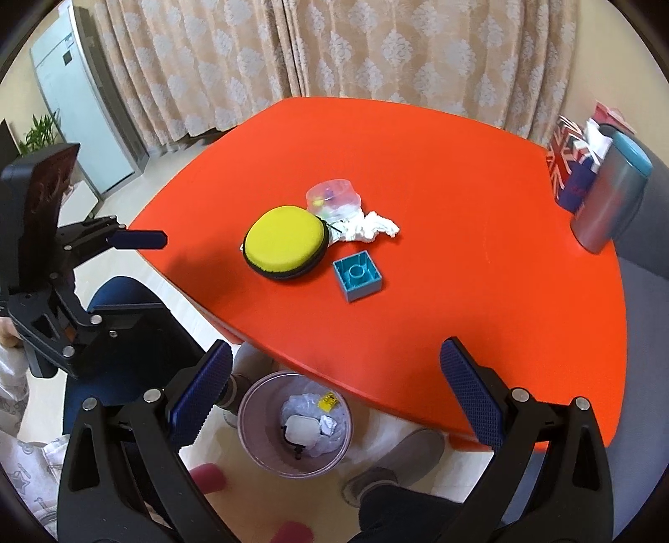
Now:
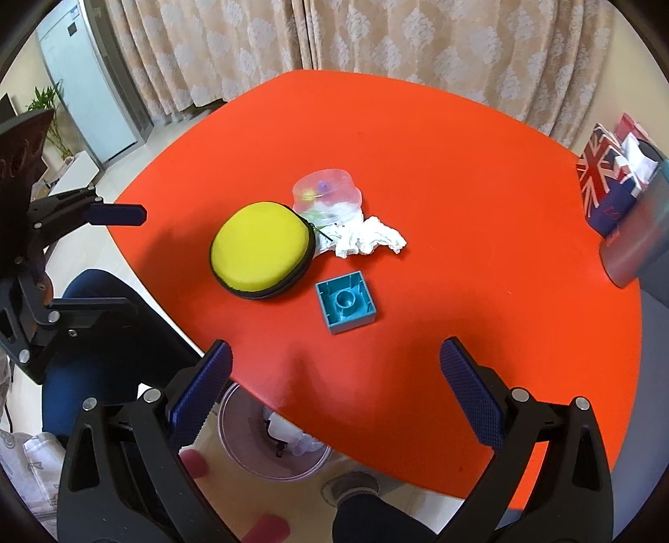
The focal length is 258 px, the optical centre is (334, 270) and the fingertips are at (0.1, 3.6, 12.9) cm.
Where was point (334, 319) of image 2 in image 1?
[350, 286]
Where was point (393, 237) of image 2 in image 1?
[389, 225]
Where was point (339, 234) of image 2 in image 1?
[346, 228]
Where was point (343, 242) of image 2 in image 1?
[350, 232]
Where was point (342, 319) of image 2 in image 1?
[356, 286]
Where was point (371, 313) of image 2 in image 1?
[378, 279]
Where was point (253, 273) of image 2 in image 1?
[282, 257]
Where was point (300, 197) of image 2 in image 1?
[312, 202]
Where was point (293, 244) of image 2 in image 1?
[312, 234]
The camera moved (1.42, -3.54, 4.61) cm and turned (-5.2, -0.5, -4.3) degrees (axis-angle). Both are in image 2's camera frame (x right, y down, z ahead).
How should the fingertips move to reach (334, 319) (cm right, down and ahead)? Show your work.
In image 1: (350, 286)
Lens distortion: small
With the camera's turn undone = (350, 286) rotated by (5.2, 0.5, 4.3) degrees = (352, 264)
Disparity in y = 264 - 319 = -55 px
Pixels from centre = 264 - 270 = -6 px
Depth = (focal length * move down - pixels from centre * move ahead) / disparity = (258 * (-3.54) - (-6) * 4.61) / (-55) = (-913.32 - (-27.66)) / (-55) = -885.66 / (-55) = 16.1 cm
Right of the camera = (x - centre x) * depth / focal length = (334 - 334) * 16.1 / 258 = 0.0 cm
Down from the camera = (y - centre y) * depth / focal length = (319 - 270) * 16.1 / 258 = 3.1 cm
Offset = (right, down, depth) - fingertips = (0.0, 3.1, 16.1) - (0.1, 3.6, 12.9) = (-0.1, -0.5, 3.2) cm
Between the fingers? no
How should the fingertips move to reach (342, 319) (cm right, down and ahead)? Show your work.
In image 1: (356, 286)
Lens distortion: small
With the camera's turn undone = (356, 286) rotated by (5.2, 0.5, 4.3) degrees = (358, 264)
Disparity in y = 264 - 319 = -55 px
Pixels from centre = 264 - 270 = -6 px
Depth = (focal length * move down - pixels from centre * move ahead) / disparity = (258 * (-3.54) - (-6) * 4.61) / (-55) = (-913.32 - (-27.66)) / (-55) = -885.66 / (-55) = 16.1 cm
Right of the camera = (x - centre x) * depth / focal length = (342 - 334) * 16.1 / 258 = 0.5 cm
Down from the camera = (y - centre y) * depth / focal length = (319 - 270) * 16.1 / 258 = 3.1 cm
Offset = (right, down, depth) - fingertips = (0.5, 3.1, 16.1) - (0.1, 3.6, 12.9) = (0.4, -0.5, 3.2) cm
Between the fingers? no
